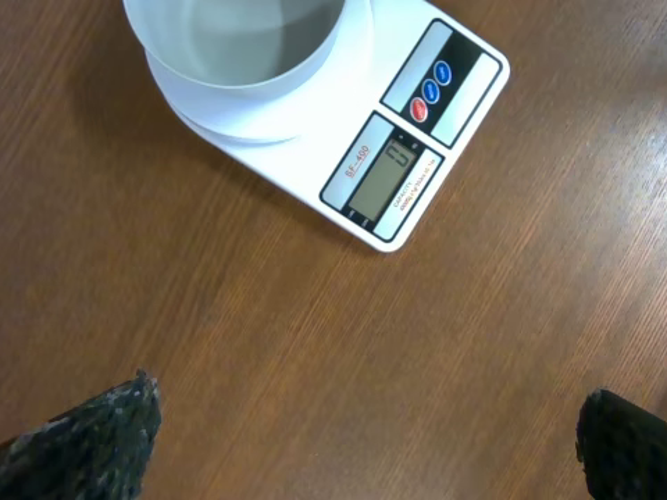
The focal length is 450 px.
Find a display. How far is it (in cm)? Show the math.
Position in the image: (392, 164)
Edge pixels: (361, 213), (403, 148)
Span in the image = sqrt((403 - 361)^2 + (213 - 148)^2) = 77 px
True span ≈ 5.0 cm
Distance = focal length * true span / span in the image = 450 * 5.0 / 77 = 29.2 cm
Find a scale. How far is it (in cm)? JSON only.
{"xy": [355, 140], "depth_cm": 28.9}
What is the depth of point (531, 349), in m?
0.301
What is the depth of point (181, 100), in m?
0.275
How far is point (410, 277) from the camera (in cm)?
30.6
